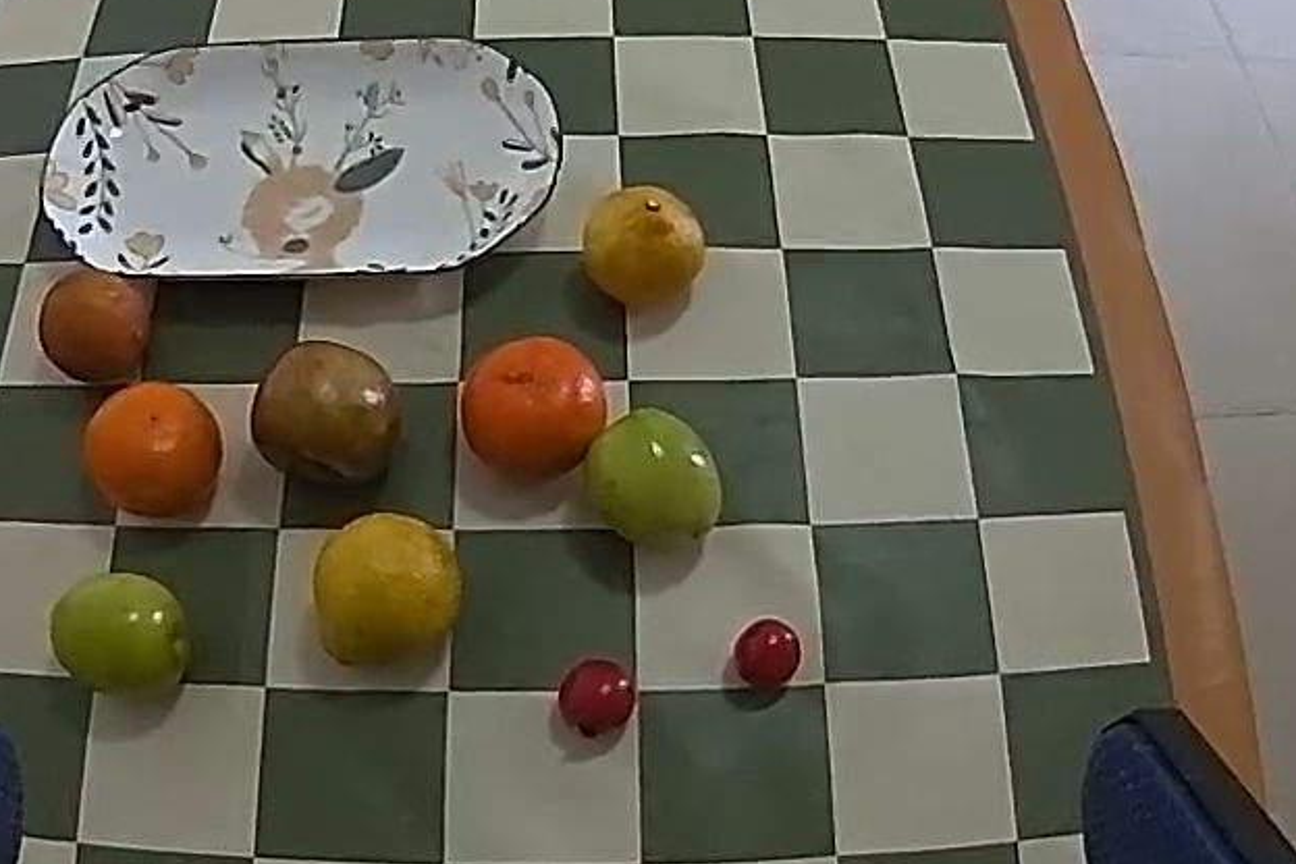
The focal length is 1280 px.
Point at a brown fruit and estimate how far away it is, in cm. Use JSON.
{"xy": [322, 414], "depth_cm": 54.2}
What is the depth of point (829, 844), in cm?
48.8
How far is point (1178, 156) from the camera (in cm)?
159.4
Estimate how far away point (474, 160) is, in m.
0.66
